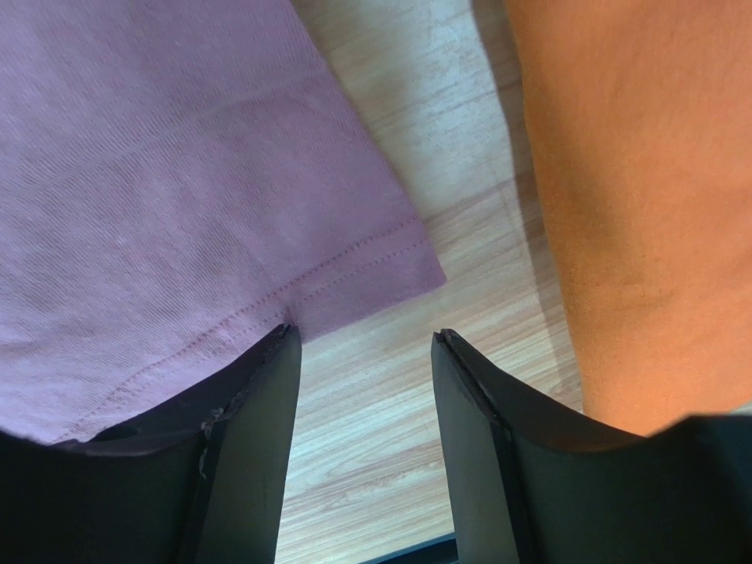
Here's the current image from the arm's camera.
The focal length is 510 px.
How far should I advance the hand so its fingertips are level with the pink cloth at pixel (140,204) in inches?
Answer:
0.4 in
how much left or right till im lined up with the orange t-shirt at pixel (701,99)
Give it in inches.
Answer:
right 2.5 in
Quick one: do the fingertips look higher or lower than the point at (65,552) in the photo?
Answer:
higher
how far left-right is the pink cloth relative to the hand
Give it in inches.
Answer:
left 2.1 in
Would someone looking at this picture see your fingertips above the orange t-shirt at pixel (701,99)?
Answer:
no
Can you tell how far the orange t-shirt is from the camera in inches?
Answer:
3.7 in
